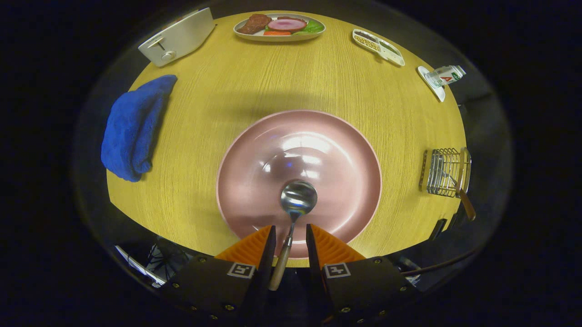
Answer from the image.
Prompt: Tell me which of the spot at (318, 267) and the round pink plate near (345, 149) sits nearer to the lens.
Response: spot at (318, 267)

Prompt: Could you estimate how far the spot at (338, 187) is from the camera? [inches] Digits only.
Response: 7.3

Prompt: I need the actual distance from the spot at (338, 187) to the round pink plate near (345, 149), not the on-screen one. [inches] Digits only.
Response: 2.2

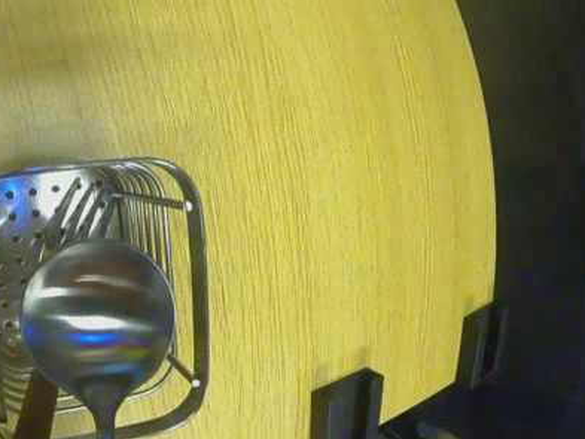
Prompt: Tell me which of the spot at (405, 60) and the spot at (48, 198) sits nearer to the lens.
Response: spot at (48, 198)

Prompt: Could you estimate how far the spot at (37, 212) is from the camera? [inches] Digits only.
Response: 7.2

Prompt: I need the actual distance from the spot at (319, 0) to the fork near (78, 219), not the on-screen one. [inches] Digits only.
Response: 9.1

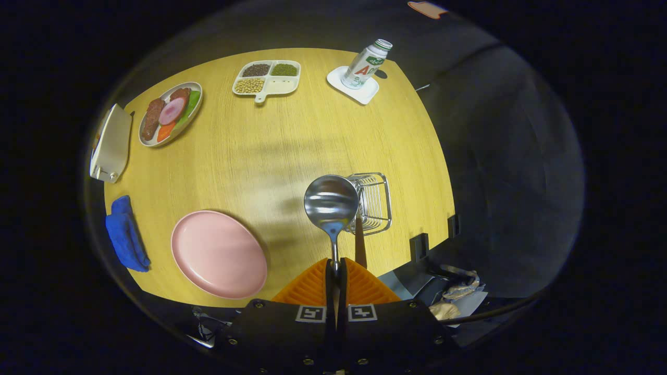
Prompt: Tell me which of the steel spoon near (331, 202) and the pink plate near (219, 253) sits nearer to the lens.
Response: steel spoon

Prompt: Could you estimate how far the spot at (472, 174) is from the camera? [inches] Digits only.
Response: 20.3

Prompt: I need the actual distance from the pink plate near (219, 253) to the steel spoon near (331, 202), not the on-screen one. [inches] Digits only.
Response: 10.8

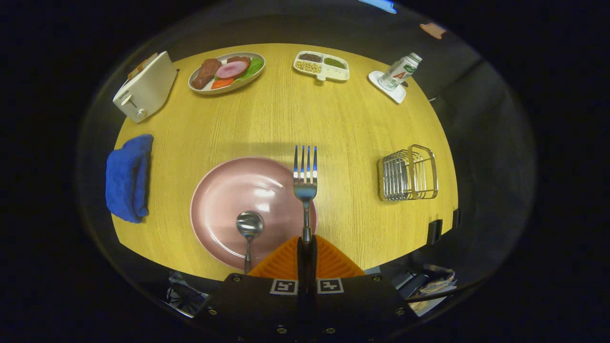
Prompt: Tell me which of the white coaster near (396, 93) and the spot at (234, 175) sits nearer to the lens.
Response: spot at (234, 175)

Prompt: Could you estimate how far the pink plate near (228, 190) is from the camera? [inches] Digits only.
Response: 8.8

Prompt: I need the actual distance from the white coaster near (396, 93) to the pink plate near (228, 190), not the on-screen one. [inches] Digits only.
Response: 22.2

